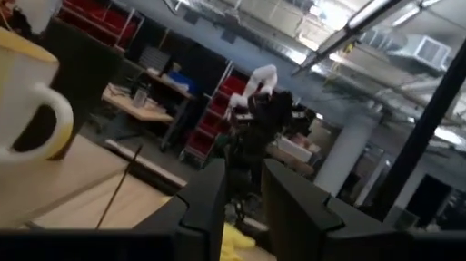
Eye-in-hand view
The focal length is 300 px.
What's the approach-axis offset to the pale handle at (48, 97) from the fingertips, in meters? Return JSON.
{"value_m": 0.099}
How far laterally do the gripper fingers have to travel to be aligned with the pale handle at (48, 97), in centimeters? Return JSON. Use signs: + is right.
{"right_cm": -13.0}
